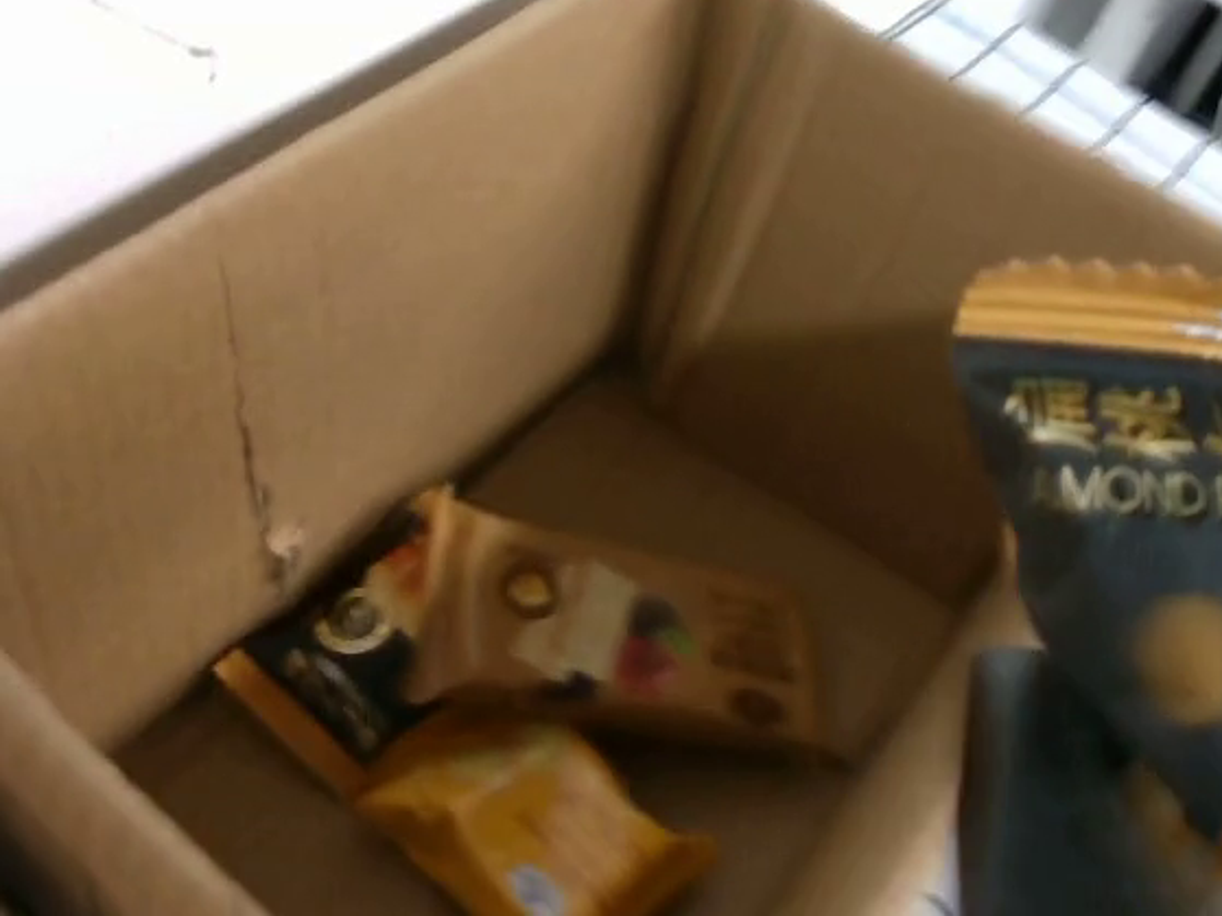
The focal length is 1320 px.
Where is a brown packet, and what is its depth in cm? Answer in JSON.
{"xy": [565, 626], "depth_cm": 42.1}
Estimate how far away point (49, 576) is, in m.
0.305
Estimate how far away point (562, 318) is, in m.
0.456
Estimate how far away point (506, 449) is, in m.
0.482
